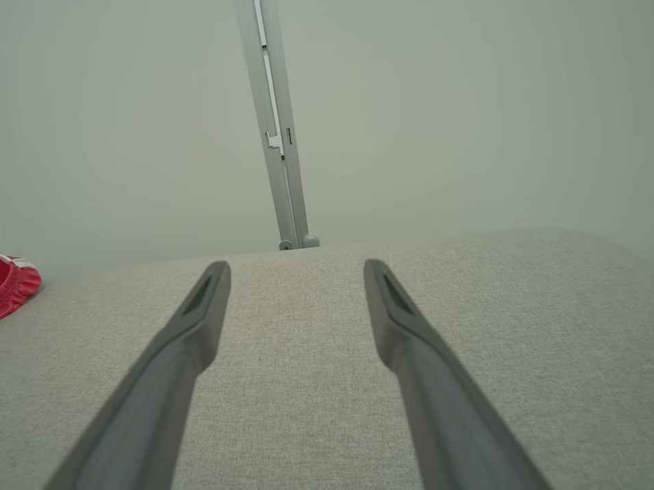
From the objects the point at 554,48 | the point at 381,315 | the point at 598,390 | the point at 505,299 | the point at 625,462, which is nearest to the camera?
the point at 381,315

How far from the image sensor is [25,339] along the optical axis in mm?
340

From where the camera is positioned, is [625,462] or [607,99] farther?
[607,99]

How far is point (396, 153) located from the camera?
2.491 ft

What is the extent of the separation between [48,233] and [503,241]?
103.8 cm

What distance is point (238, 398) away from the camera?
0.841 feet

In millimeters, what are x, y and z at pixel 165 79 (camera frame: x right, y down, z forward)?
(-342, -353, 672)

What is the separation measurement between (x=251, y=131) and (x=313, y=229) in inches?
10.85

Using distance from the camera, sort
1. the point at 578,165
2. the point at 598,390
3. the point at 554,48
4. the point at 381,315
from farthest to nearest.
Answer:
the point at 578,165 → the point at 554,48 → the point at 598,390 → the point at 381,315

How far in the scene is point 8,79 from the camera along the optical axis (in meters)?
0.649

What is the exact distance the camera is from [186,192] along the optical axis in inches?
30.64

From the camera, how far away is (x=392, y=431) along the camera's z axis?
22.9 cm

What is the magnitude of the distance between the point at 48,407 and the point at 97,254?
71.3 centimetres

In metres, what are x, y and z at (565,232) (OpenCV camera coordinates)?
(0.322, -0.017, 0.492)

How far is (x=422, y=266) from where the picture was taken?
41.1cm

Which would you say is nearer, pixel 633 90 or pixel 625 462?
pixel 625 462

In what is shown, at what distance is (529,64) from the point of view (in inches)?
27.07

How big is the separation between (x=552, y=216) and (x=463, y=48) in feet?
1.412

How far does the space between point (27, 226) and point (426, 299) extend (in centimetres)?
101.9

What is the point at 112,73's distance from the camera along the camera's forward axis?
66.0 centimetres

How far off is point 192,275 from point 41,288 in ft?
0.830

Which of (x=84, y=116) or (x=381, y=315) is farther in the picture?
(x=84, y=116)

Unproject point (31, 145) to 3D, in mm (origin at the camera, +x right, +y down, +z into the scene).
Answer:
(-712, -241, 714)
